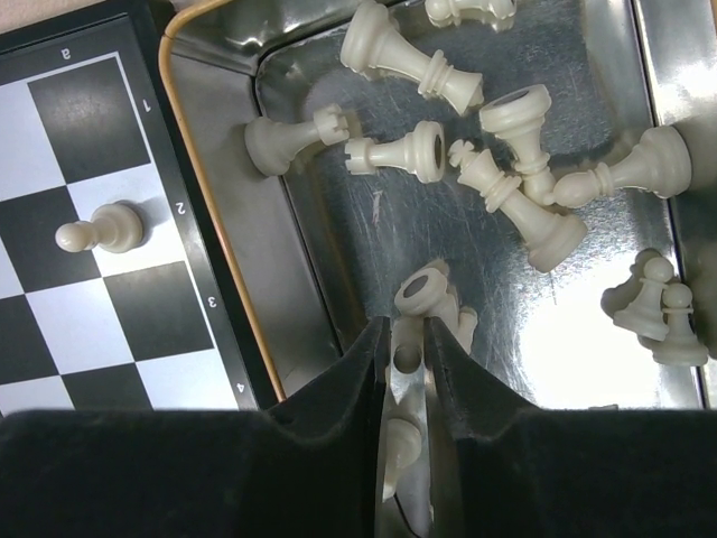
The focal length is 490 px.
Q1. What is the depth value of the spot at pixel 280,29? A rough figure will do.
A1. Approximately 0.14m

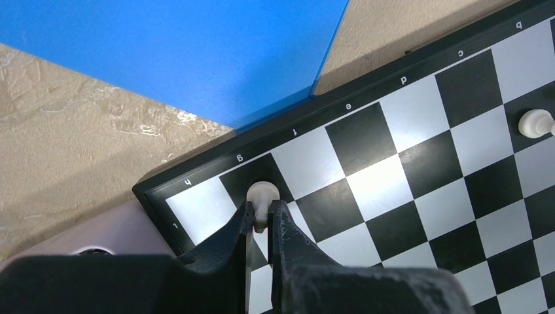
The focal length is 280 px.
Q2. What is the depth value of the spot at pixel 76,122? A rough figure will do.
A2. Approximately 0.16m

